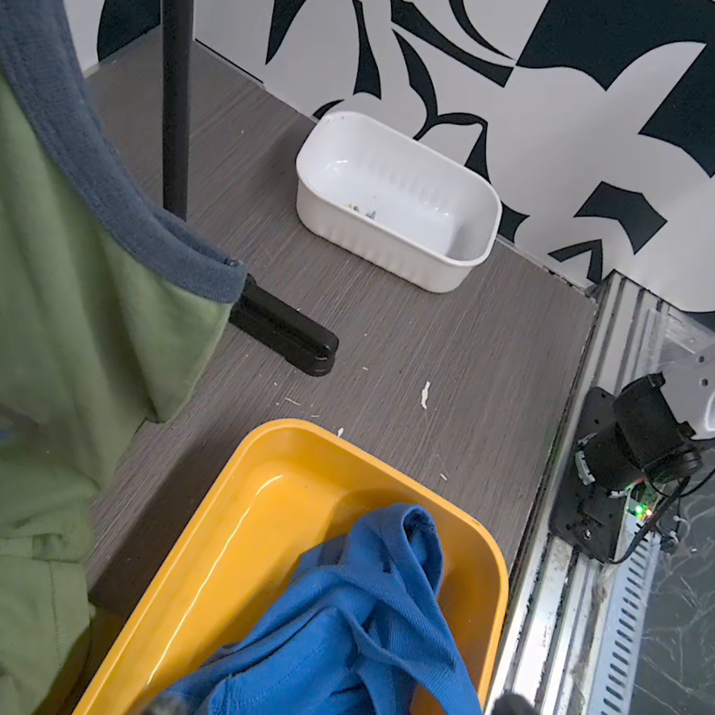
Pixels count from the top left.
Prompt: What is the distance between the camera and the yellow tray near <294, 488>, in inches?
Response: ~19.8 in

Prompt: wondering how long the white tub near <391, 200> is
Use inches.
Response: ~10.1 in

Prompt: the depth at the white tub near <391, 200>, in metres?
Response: ~0.724 m

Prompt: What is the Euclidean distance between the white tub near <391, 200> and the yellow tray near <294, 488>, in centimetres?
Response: ~41.9 cm

